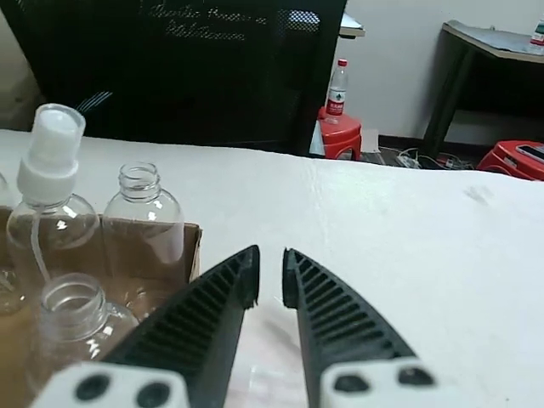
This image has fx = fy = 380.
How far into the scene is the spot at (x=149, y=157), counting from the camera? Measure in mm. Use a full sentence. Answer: In this image, the depth of the spot at (x=149, y=157) is roughly 437 mm.
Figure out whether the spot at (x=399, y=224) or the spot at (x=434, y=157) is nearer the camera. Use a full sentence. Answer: Checking the spot at (x=434, y=157) against the spot at (x=399, y=224), the one with less depth is the spot at (x=399, y=224).
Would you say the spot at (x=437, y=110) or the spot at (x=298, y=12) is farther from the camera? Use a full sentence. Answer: For the spot at (x=437, y=110) versus the spot at (x=298, y=12), the deeper object is the spot at (x=437, y=110).
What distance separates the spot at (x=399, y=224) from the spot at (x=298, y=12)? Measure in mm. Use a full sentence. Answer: Taking depth into account, the spot at (x=399, y=224) and the spot at (x=298, y=12) are 328 mm apart.
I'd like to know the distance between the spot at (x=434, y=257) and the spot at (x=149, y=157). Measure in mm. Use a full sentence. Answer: The spot at (x=149, y=157) lies at a distance from the spot at (x=434, y=257) of about 320 mm.
